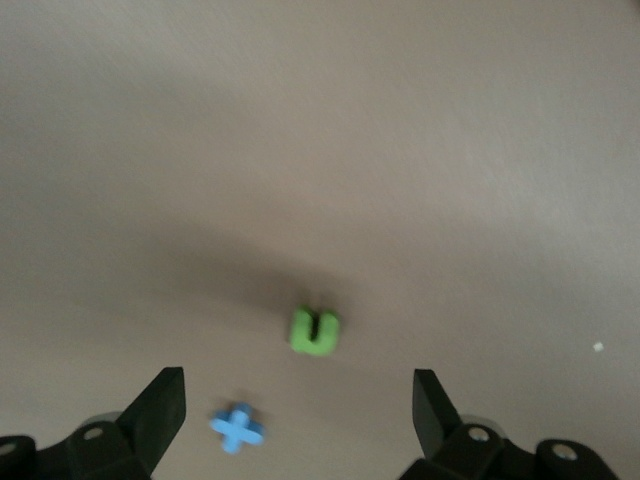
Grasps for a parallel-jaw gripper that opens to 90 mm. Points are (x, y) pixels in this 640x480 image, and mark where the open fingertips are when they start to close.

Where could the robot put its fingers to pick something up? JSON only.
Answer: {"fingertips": [[271, 324], [354, 334]]}

